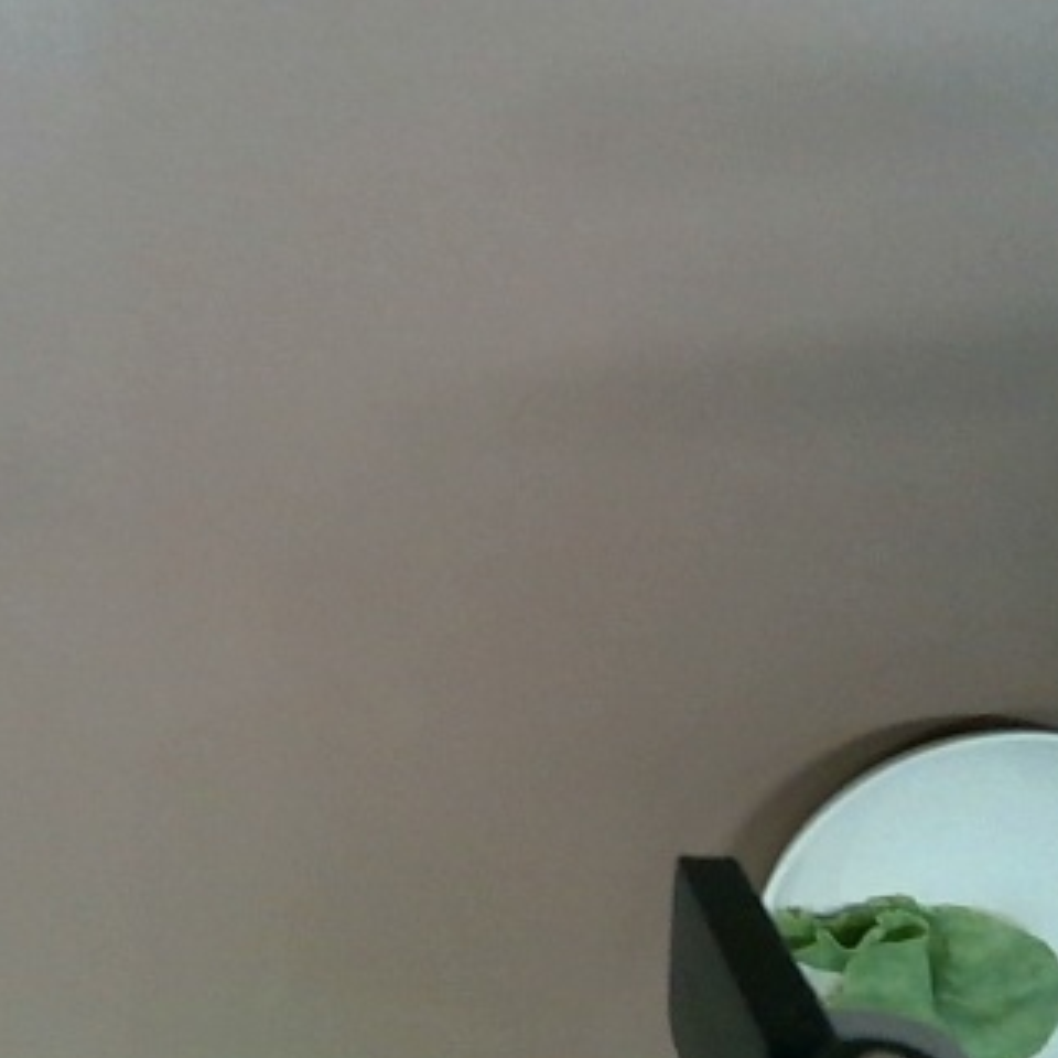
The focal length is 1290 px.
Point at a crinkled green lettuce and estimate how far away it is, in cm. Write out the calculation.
Position in the image: (950, 967)
Edge pixels: (803, 909), (1054, 1027)
Size in pixels = √((1054 − 803)² + (1027 − 909)²) = 277 px
Actual size ≈ 12.1 cm
Distance from the camera = focal length × actual size / size in pixels = 1290 × 12.1 / 277 = 56.4 cm
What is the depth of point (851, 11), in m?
0.425
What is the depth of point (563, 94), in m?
0.433
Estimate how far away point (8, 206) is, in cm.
44.3
